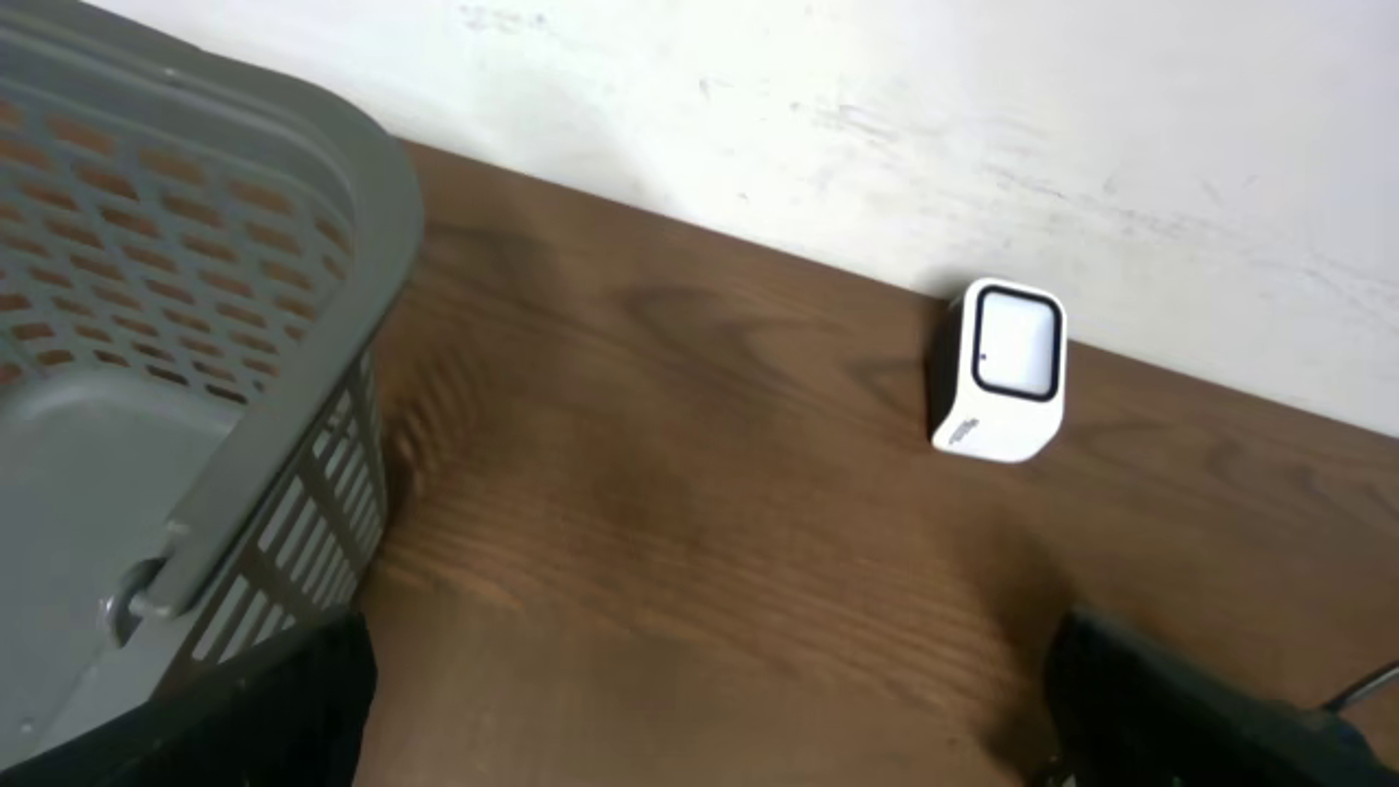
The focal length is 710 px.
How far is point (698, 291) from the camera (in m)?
0.597
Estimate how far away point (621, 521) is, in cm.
48.8
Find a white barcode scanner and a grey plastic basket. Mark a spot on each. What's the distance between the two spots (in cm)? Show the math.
White barcode scanner: at (997, 353), depth: about 53.4 cm
Grey plastic basket: at (210, 206), depth: about 31.5 cm
Offset in the image plane: about 44.5 cm
Depth offset = 53.4 - 31.5 = 21.9 cm
Straight-line distance = sqrt(offset in the image plane^2 + depth offset^2) = sqrt(44.5^2 + 21.9^2) = 49.6 cm
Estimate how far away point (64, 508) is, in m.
0.418
